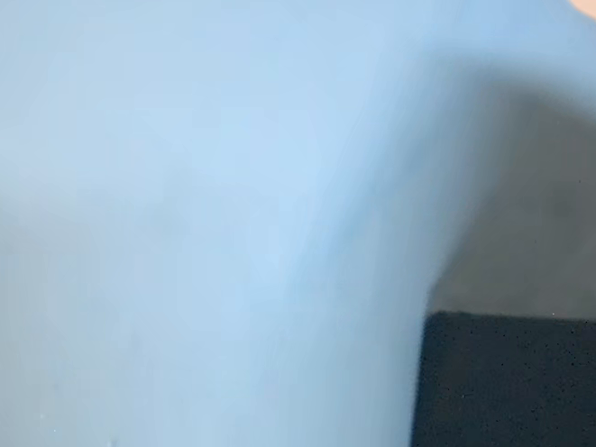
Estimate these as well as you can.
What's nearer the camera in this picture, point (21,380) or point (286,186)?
Point (21,380)
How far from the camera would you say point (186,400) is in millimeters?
96 mm
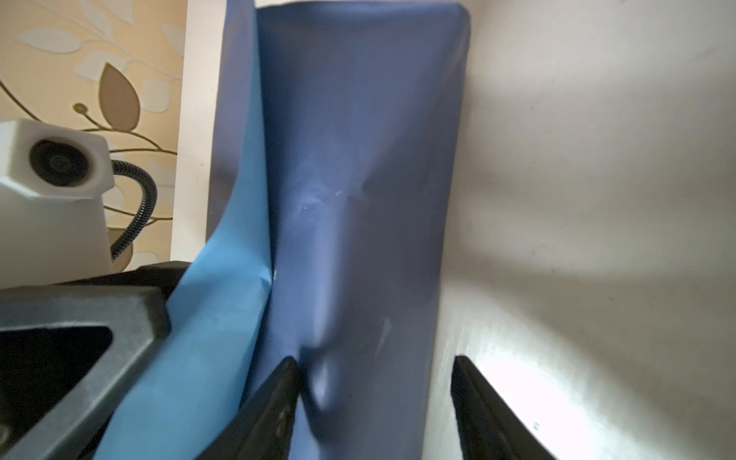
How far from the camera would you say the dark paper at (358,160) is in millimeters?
82 mm
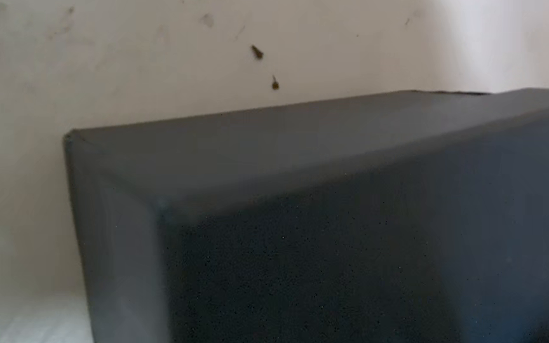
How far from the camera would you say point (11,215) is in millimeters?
109 mm
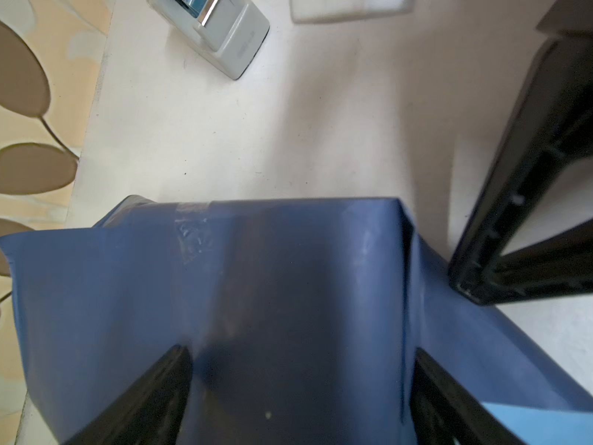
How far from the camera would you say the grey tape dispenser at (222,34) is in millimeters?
189 mm
